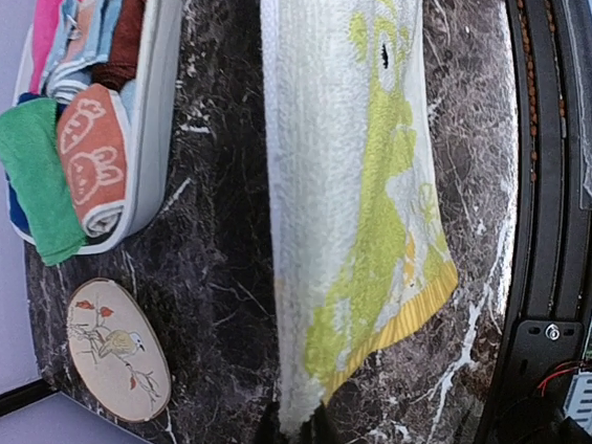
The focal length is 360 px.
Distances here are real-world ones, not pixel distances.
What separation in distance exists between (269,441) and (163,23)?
37.5 centimetres

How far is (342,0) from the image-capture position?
0.069 meters

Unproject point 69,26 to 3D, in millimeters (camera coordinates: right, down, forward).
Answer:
(-251, -219, 304)

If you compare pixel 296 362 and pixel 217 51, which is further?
pixel 217 51

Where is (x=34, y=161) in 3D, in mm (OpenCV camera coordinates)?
(-262, -61, 290)

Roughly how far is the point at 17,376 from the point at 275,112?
756 millimetres

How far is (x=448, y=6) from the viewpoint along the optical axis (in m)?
0.271

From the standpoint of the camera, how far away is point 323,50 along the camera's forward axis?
0.232 ft

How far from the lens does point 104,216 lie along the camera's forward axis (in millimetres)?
293

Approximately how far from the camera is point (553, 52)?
0.242m

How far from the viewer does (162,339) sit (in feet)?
1.296

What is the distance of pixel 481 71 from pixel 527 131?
0.214 ft

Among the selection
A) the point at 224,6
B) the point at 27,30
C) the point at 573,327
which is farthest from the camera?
the point at 27,30

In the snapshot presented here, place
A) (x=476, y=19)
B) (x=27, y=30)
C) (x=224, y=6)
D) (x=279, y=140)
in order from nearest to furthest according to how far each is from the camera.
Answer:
(x=279, y=140), (x=476, y=19), (x=224, y=6), (x=27, y=30)

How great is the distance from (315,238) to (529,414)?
28.3 cm

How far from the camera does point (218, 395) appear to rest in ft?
1.220

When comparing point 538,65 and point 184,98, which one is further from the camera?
point 184,98

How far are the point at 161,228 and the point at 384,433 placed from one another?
0.323 metres

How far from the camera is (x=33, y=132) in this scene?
0.287 meters

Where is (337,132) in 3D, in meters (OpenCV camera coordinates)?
(0.009, -0.019, 0.074)

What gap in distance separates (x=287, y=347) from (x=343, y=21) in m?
0.075

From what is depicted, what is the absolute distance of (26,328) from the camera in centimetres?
53.5

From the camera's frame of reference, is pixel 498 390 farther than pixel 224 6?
No
